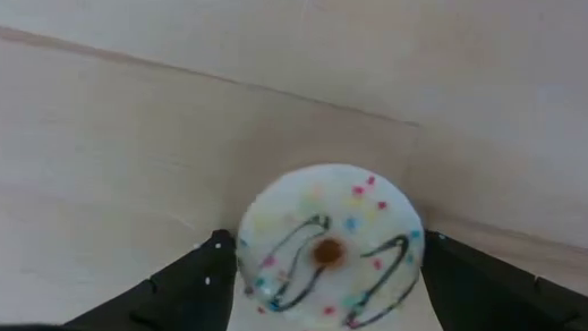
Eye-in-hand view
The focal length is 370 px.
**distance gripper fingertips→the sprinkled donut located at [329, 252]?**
About 0.6 in

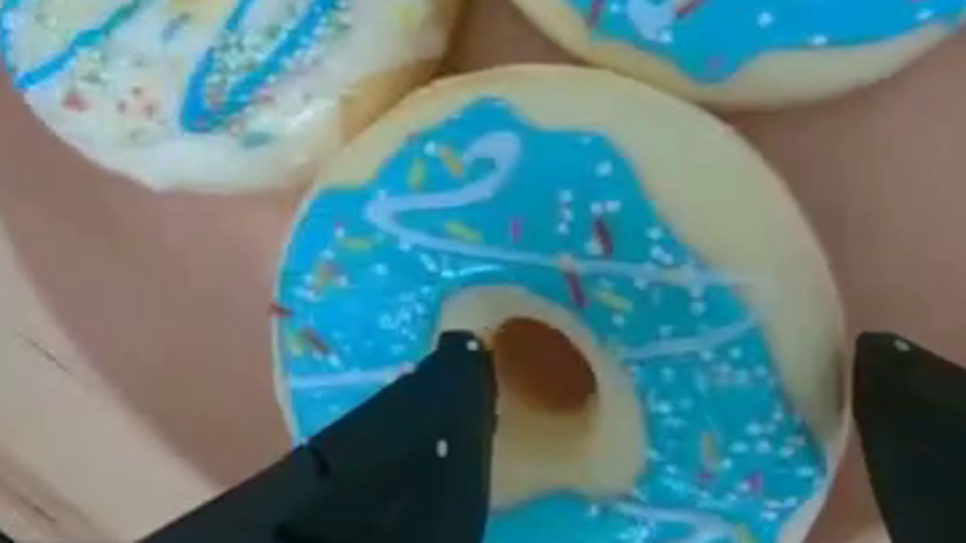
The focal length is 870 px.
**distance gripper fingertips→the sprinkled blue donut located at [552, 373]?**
About 0.7 in

